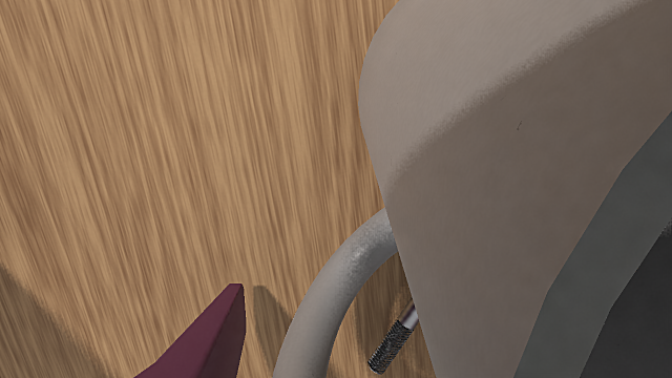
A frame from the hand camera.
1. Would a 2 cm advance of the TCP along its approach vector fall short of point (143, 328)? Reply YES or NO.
NO
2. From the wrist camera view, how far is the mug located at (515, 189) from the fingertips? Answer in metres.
About 0.114 m straight-line.
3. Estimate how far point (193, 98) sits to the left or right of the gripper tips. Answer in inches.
Just about 2.2 in left.
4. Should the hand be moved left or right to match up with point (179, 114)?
Left, no doubt.
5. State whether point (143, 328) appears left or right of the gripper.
left
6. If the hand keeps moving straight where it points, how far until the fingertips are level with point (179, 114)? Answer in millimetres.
11 mm more.
